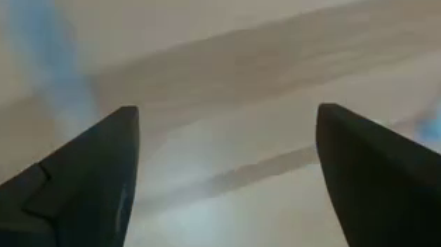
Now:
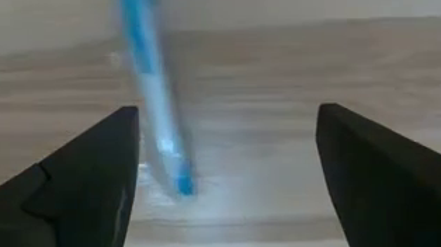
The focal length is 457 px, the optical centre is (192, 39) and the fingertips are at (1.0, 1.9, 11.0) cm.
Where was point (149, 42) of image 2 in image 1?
[74, 83]
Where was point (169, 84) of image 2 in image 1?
[96, 106]
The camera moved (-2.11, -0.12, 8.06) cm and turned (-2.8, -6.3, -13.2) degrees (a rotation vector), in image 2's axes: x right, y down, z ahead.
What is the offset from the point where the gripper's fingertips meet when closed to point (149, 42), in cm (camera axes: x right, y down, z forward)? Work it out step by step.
Same point in image 1: (74, 83)
Lens distortion: small
Corrected for the turn = (74, 83) rotated by (2.8, 6.3, 13.2) degrees = (122, 38)
Disparity in x = 122 - 149 = -27 px
Pixels from centre = 122 - 192 = -70 px
Depth = (focal length * move right - pixels from centre * move ahead) / disparity = (457 * (-2.11) - (-70) * 8.06) / (-27) = (-964.27 - (-564.2)) / (-27) = -400.07 / (-27) = 14.8 cm
Right of the camera = (x - centre x) * depth / focal length = (149 - 192) * 14.8 / 457 = -1.4 cm
Down from the camera = (y - centre y) * depth / focal length = (42 - 39) * 14.8 / 457 = 0.1 cm
From the fingertips = (right, down, depth) - fingertips = (-1.4, 0.1, 14.8) - (1.0, 1.9, 11.0) = (-2.4, -1.8, 3.8) cm
Is that point where the fingertips would close? no
